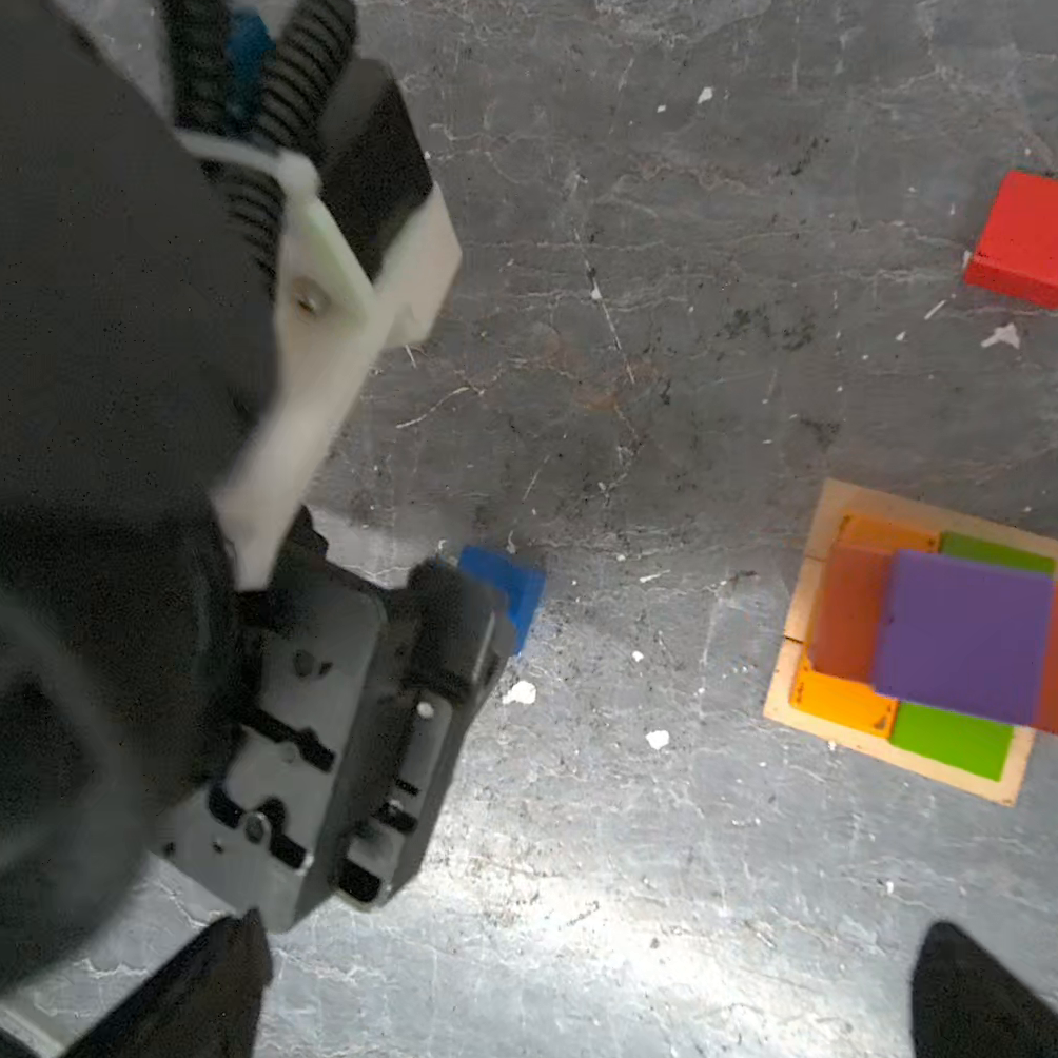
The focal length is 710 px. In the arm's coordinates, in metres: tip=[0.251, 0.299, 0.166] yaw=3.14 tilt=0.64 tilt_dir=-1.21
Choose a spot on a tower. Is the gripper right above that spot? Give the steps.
Tower: at (937, 643)
Going straight down, the gripper lands at: (693, 761)
Error right in the picture ≈ 0.061 m
Error up in the picture ≈ 0.038 m
Picture right, in the arm's axes = (cos(yaw), sin(yaw)) = (cos(3.14), sin(3.14)) = (-1.000, 0.002)
Picture up, in the arm's axes = (-sin(yaw), cos(yaw)) = (-0.002, -1.000)
Move = error right · picture right + error up · picture up = 0.061 · (-1.000, 0.002) + 0.038 · (-0.002, -1.000) = (-0.061, -0.038) m
New position = tip + move = (0.251, 0.299) + (-0.061, -0.038) = (0.190, 0.261) m
Distance to move = √((-0.061)² + (-0.038)²) = 0.072 m
Lined up (within 0.02 m)? 0.072 ≥ 0.02, so no
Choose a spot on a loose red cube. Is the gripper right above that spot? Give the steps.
Loose red cube: at (1034, 237)
Going straight down, the gripper lands at: (693, 761)
Error right in the picture ≈ 0.110 m
Error up in the picture ≈ 0.152 m
Picture right, in the arm's axes = (cos(yaw), sin(yaw)) = (cos(3.14), sin(3.14)) = (-1.000, 0.002)
Picture up, in the arm's axes = (-sin(yaw), cos(yaw)) = (-0.002, -1.000)
Move = error right · picture right + error up · picture up = 0.110 · (-1.000, 0.002) + 0.152 · (-0.002, -1.000) = (-0.110, -0.152) m
New position = tip + move = (0.251, 0.299) + (-0.110, -0.152) = (0.141, 0.147) m
Distance to move = √((-0.110)² + (-0.152)²) = 0.188 m
Lined up (within 0.02 m)? 0.188 ≥ 0.02, so no
